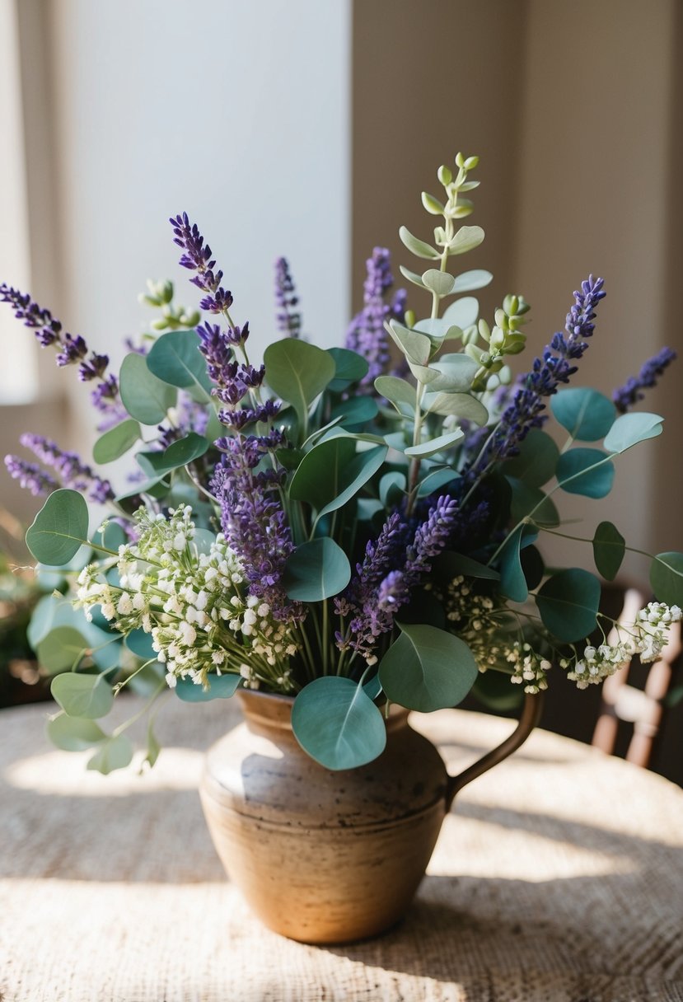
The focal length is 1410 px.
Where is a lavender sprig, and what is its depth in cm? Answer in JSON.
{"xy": [542, 381], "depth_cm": 80.4}
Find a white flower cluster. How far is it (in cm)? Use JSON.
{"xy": [190, 606], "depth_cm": 79.7}
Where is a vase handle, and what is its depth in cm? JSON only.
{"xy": [502, 748], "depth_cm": 89.4}
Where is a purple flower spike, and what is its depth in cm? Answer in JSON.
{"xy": [375, 316], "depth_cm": 94.3}
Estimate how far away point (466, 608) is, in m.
0.845
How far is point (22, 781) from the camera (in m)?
1.136
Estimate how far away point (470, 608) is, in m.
0.845
